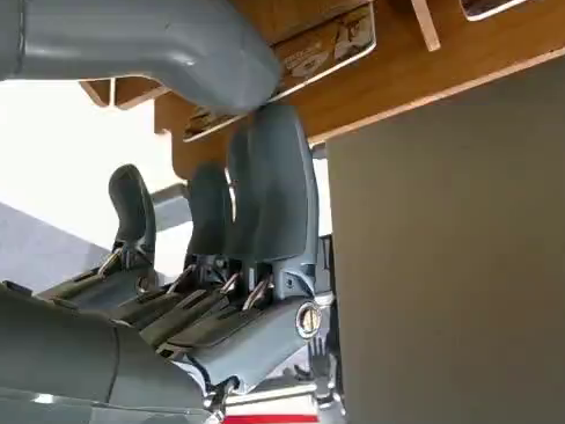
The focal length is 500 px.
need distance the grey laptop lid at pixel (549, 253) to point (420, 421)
Approx. 4 in.
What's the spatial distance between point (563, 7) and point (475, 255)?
Approx. 6 in.
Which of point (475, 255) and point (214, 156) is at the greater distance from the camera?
Point (475, 255).
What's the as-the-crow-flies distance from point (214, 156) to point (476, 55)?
Approx. 3 in.
